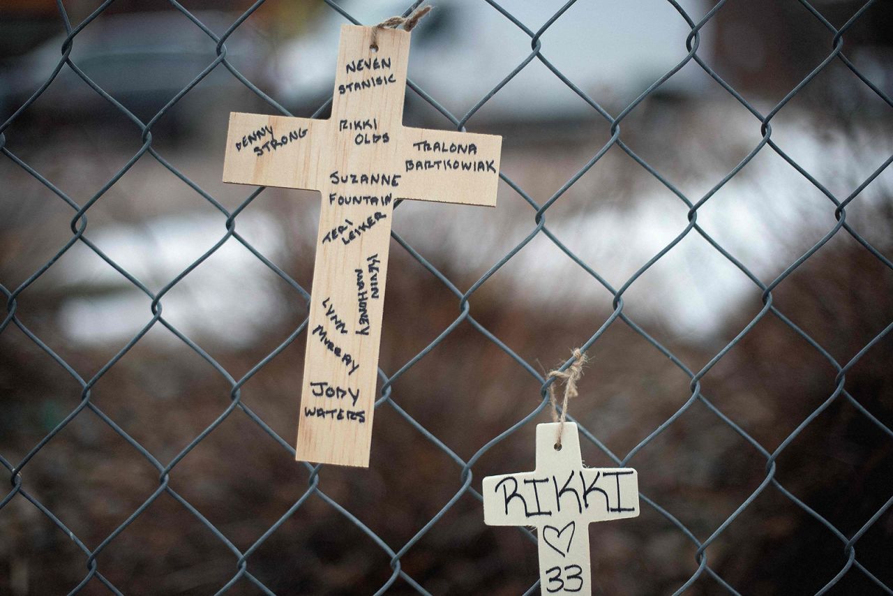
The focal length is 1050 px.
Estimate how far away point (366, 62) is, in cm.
47.3
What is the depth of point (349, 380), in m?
0.47
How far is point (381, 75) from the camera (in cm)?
47.2
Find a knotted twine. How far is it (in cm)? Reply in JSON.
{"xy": [568, 389], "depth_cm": 46.0}
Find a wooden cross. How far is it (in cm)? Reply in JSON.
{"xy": [356, 222], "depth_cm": 46.9}
